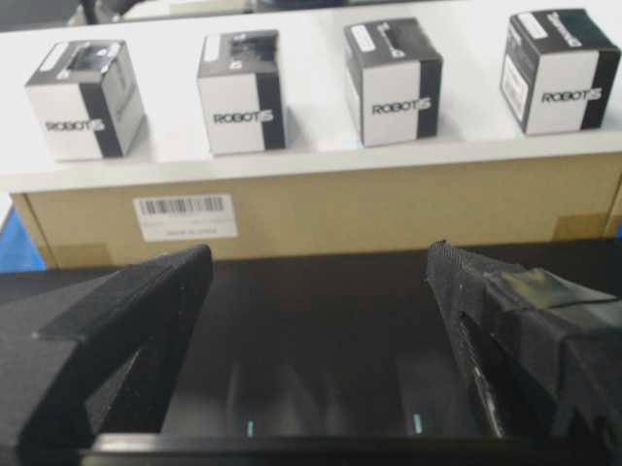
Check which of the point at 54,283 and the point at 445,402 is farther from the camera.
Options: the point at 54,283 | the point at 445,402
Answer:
the point at 54,283
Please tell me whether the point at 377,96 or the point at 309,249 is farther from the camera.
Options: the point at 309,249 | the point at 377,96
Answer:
the point at 309,249
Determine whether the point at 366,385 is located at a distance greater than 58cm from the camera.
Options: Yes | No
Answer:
No
